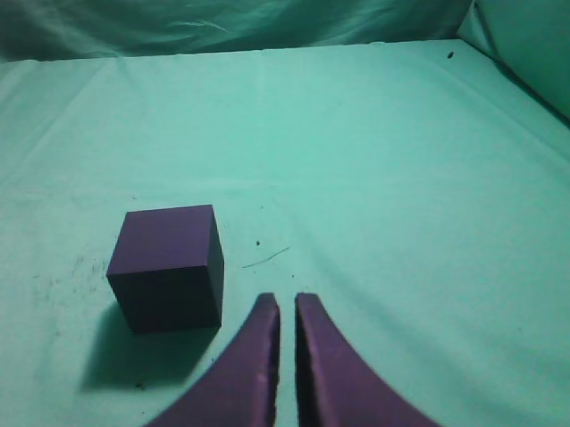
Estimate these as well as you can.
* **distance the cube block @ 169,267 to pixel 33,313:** 0.12 m
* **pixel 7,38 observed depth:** 0.64 m
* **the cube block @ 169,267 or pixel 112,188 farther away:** pixel 112,188
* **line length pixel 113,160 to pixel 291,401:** 0.30 m
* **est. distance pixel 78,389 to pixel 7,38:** 0.60 m
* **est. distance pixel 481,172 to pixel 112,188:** 0.33 m
